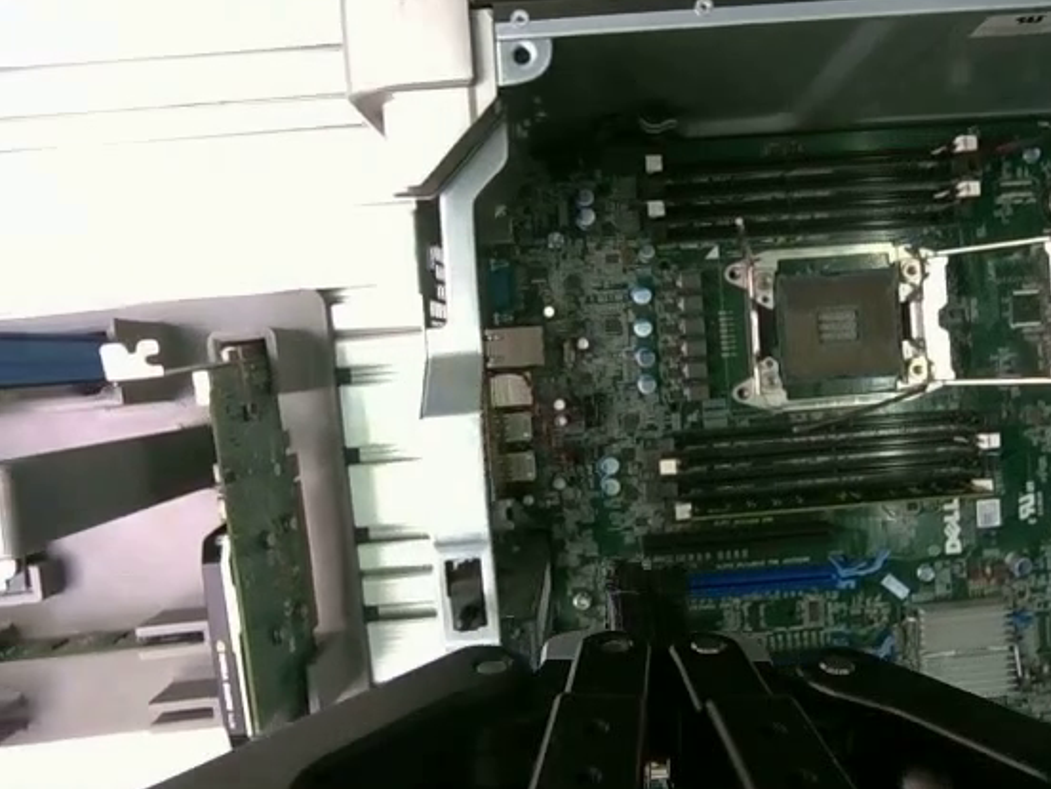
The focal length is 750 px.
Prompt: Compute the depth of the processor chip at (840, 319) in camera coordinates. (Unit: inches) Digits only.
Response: 14

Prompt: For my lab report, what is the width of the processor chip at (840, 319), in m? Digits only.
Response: 0.06

